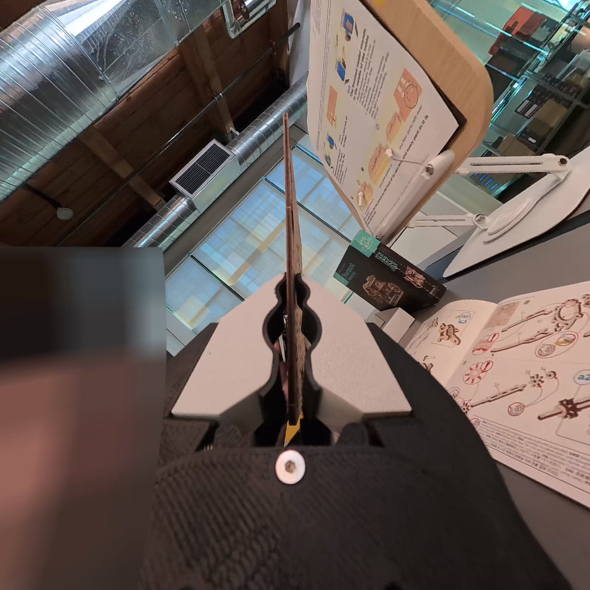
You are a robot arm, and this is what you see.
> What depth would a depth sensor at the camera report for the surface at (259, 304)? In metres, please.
0.10 m
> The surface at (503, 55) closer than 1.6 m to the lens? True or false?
false
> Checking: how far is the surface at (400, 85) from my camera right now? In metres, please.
0.28 m
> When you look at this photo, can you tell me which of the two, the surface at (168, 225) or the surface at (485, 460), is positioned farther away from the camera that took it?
the surface at (168, 225)
